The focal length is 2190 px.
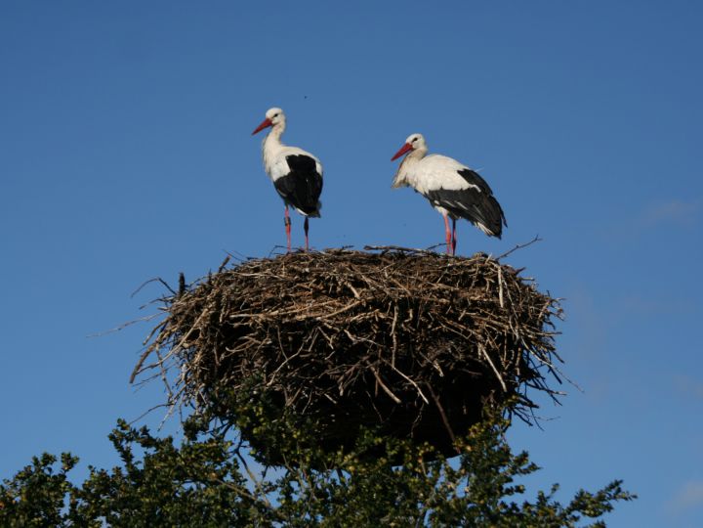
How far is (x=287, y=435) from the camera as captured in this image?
16625mm

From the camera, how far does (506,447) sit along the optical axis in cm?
1527

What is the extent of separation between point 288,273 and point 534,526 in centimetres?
561

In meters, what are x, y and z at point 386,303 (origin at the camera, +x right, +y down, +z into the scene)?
(0.29, 0.33, 18.28)

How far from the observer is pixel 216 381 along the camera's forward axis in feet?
62.5

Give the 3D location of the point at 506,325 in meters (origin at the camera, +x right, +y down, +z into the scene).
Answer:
(1.31, 0.52, 18.52)

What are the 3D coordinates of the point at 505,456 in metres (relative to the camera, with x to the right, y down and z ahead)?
(1.07, 1.33, 15.19)

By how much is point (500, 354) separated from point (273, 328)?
78.3 inches

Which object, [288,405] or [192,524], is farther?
[288,405]

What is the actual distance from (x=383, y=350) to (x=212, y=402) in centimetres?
151

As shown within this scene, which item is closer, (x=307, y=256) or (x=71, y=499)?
(x=71, y=499)

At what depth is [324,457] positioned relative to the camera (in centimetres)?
1694

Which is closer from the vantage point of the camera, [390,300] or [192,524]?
[192,524]

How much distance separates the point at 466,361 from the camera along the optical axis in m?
18.8

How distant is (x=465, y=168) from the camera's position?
1023 inches

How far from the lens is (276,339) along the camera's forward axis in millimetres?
18500

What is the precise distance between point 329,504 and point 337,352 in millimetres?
3049

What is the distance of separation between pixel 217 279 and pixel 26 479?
357 centimetres

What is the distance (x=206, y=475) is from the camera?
16.1 metres

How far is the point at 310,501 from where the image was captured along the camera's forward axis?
15.3m

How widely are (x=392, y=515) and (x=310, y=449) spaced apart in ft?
6.24
